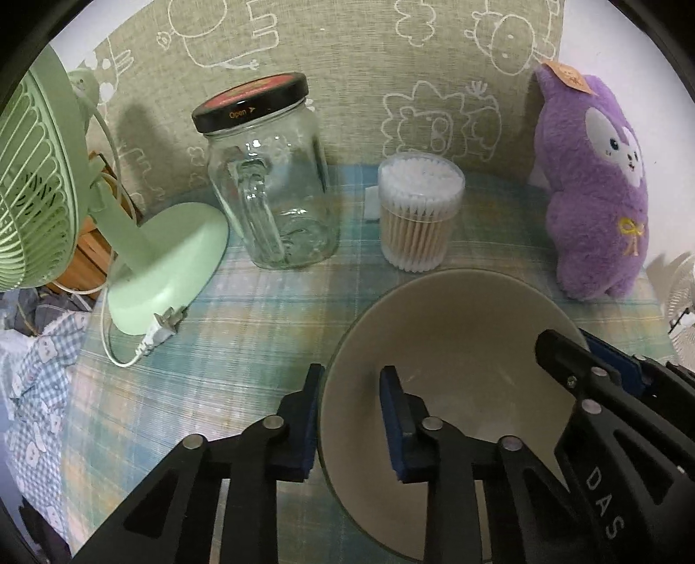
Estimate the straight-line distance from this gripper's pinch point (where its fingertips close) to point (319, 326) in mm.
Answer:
60

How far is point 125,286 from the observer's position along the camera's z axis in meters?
0.20

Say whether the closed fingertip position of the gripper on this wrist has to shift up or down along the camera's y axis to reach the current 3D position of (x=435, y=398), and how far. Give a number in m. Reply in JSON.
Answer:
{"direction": "down", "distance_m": 0.019}

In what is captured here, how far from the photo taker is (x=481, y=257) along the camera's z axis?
7.89 inches

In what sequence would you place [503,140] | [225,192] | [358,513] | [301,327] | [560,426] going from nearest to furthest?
[358,513], [560,426], [225,192], [301,327], [503,140]

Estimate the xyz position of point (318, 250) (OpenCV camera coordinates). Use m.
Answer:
(-0.024, -0.040, 0.197)

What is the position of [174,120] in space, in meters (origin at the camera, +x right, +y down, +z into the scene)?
(-0.197, -0.206, 0.198)

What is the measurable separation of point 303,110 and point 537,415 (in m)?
0.21

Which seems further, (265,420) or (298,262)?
(298,262)

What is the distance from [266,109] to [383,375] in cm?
13.8

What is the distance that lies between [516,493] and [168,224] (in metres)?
0.34

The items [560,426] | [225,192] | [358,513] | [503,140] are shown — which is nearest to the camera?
[358,513]

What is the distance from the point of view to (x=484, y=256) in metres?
0.20

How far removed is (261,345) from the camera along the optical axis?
0.18 m

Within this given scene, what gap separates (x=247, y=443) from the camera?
6.5 cm

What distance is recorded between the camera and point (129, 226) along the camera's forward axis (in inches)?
7.02

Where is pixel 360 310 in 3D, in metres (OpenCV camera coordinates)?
(0.007, 0.005, 0.186)

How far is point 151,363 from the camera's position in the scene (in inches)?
7.02

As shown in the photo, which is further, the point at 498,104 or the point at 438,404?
the point at 498,104

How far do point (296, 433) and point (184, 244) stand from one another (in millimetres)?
223

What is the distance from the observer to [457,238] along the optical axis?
0.21 metres

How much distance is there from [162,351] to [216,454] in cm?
16.8

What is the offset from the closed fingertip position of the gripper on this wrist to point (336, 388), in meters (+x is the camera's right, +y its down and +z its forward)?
(-0.005, -0.003, -0.034)

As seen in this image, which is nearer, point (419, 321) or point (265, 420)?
point (265, 420)

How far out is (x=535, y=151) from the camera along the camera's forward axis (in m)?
0.16

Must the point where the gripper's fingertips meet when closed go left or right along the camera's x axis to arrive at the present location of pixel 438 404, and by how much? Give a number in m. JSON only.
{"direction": "right", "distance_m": 0.050}
